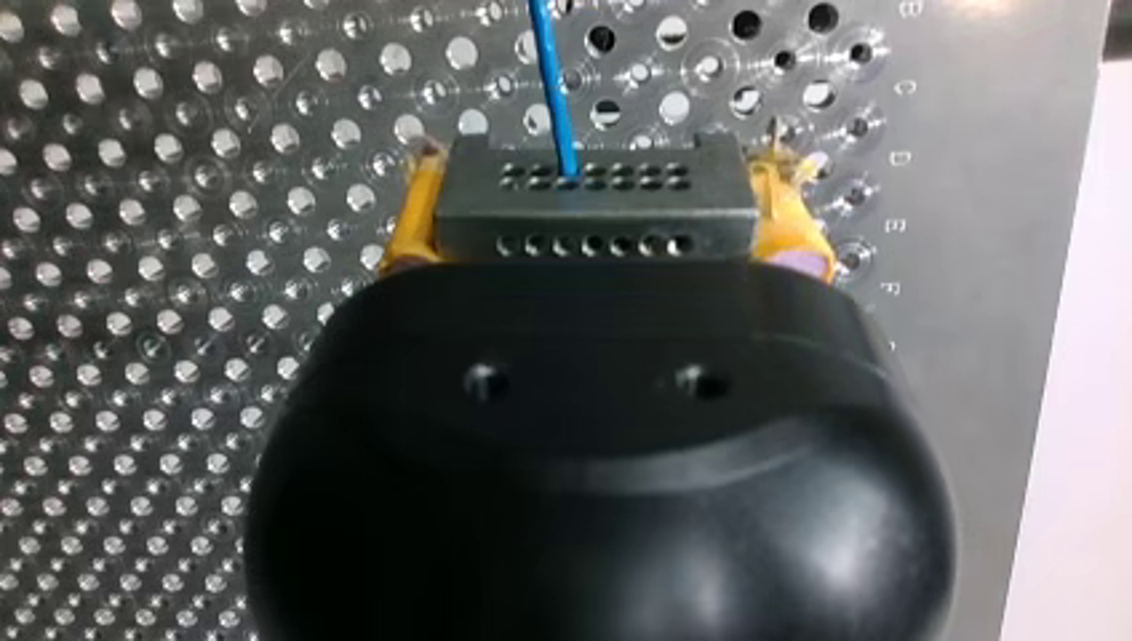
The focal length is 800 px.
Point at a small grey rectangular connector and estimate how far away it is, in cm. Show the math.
Position in the image: (658, 204)
Edges: (441, 196), (754, 196)
Span in pixels = 754 - 441 = 313 px
Real span ~ 4.7 cm
Distance from the camera = focal length * real span / span in pixels = 800 * 4.7 / 313 = 12.0 cm
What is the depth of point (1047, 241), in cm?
23.8
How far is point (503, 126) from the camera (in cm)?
24.3
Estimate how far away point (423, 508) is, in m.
0.07
